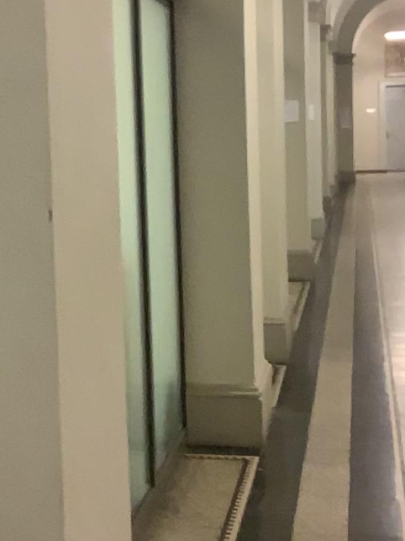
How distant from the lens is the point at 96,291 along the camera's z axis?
1.97m

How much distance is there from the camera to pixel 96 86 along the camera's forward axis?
1.87m

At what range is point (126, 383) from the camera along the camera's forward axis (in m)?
2.76

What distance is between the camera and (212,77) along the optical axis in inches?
195

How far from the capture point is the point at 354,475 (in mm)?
4542

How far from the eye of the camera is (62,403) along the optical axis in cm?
182

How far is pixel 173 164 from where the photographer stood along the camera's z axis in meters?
4.83

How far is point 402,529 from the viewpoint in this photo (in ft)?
13.2
